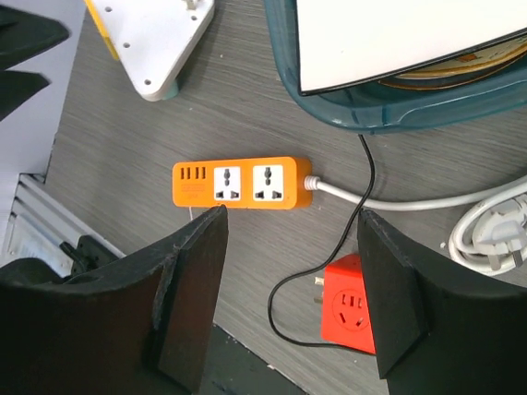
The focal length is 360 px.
**Question:** What distance is the red cube socket near x=345, y=312 from the camera at?
**Answer:** About 27.1 cm from the camera.

**Question:** Determine whether the orange power strip near x=246, y=183 is narrower than 2 cm. (yes/no)
**Answer:** no

**Question:** Give me the depth of the white triangular socket near x=154, y=17.
**Answer:** Around 37.6 cm.

**Question:** Estimate the camera's range to the orange power strip near x=246, y=183.
**Answer:** Depth: 35.4 cm.

